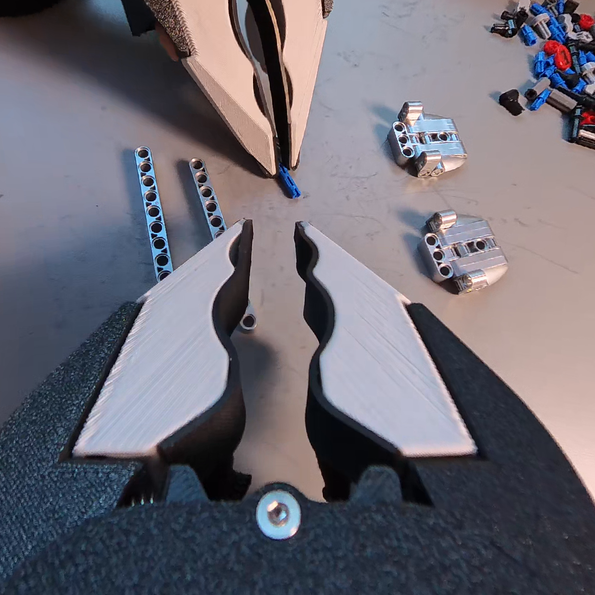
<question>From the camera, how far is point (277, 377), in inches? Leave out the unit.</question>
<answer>6.4</answer>
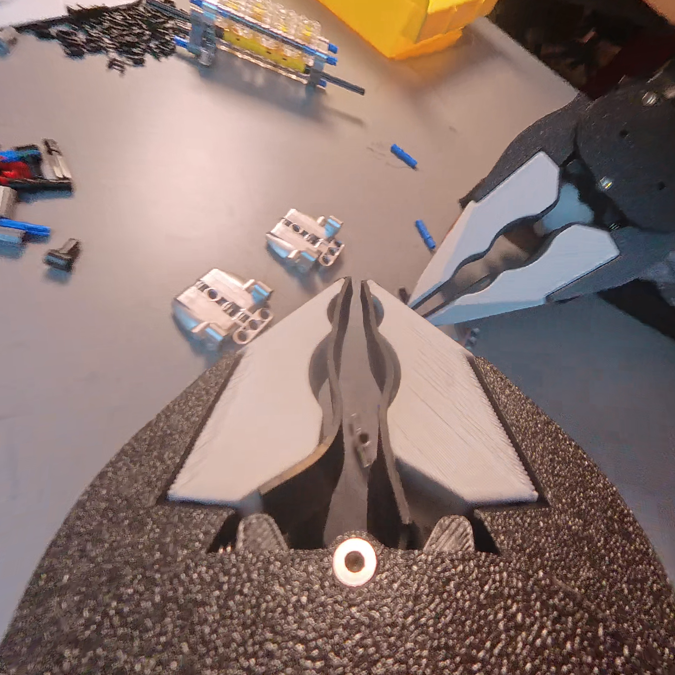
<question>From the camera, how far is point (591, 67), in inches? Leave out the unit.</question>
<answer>53.0</answer>
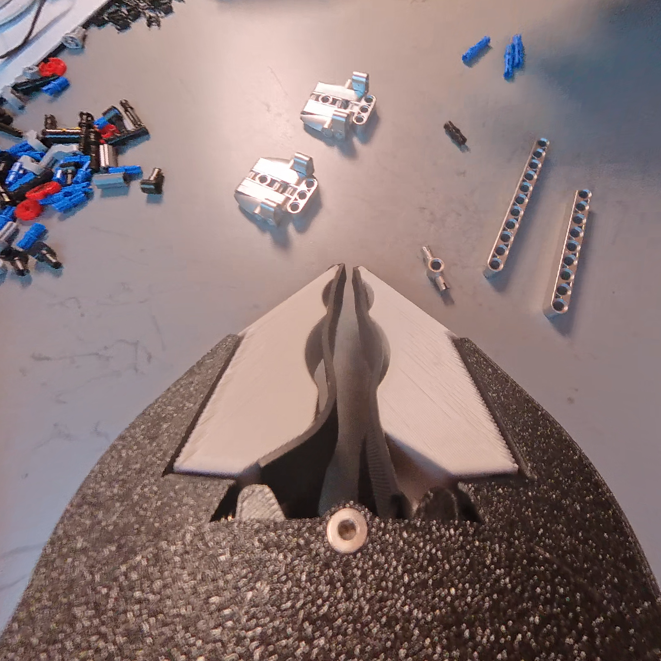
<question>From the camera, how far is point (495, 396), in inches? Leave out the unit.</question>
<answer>3.1</answer>
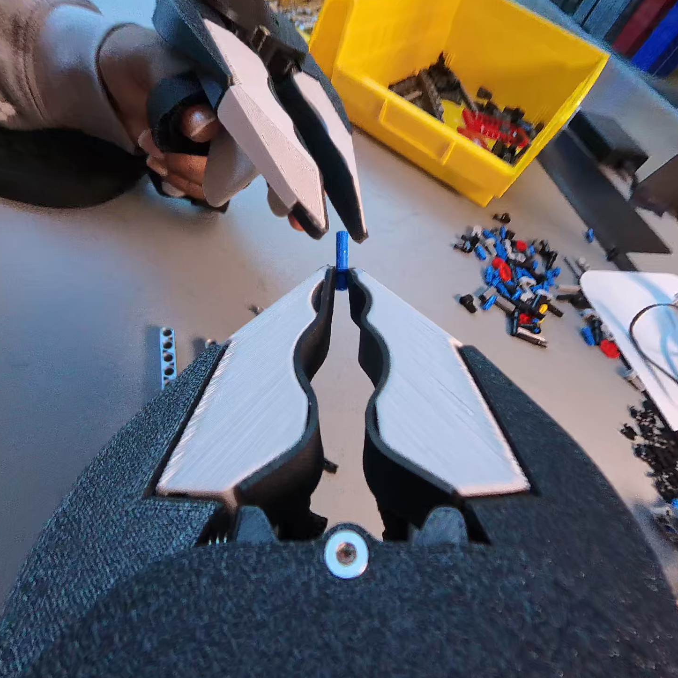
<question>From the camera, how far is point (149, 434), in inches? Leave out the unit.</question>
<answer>3.0</answer>
